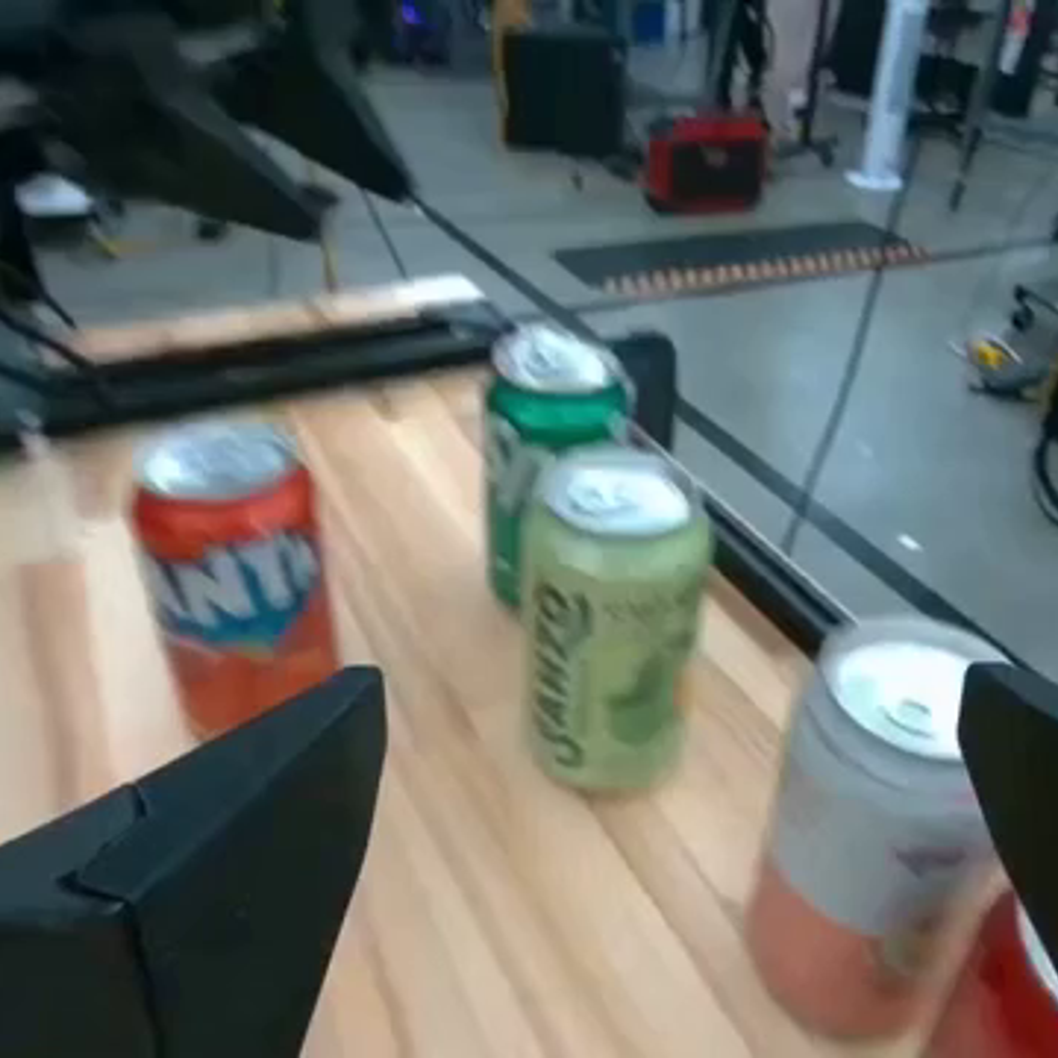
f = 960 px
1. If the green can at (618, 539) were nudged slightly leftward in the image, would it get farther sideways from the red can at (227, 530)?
No
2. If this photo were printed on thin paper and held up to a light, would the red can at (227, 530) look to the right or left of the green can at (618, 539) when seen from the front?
Left
